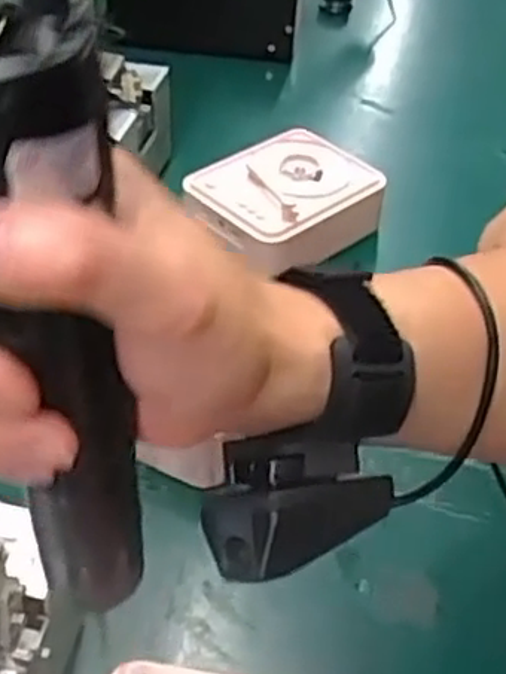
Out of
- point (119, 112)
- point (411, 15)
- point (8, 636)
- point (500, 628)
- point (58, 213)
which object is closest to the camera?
point (58, 213)

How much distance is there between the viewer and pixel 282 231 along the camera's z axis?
2.030ft

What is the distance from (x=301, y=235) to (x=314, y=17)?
0.442m

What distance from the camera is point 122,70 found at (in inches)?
25.68

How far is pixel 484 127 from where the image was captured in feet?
2.701

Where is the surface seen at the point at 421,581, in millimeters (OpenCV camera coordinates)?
(84, 121, 480)

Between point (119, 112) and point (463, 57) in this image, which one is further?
point (463, 57)

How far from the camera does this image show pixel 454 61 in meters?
0.900

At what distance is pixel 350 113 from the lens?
84.0 cm

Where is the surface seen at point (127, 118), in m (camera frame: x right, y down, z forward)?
(-0.088, -0.153, 0.646)

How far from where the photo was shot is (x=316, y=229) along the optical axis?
62.6 centimetres

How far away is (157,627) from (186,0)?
0.587 m

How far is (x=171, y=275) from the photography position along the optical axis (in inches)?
9.03

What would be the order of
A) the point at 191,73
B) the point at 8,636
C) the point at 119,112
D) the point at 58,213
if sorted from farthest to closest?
the point at 191,73 → the point at 119,112 → the point at 8,636 → the point at 58,213

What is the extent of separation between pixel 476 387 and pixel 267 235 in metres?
0.312

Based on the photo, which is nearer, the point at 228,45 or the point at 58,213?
the point at 58,213

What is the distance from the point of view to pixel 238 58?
0.875 meters

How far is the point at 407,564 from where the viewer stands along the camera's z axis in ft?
1.586

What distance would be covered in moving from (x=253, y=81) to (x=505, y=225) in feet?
1.065

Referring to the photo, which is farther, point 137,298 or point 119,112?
point 119,112

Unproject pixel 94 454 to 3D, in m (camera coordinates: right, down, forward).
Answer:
(-0.052, 0.038, 0.311)

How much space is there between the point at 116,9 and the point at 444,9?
37.9cm

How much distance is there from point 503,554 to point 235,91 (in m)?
0.512
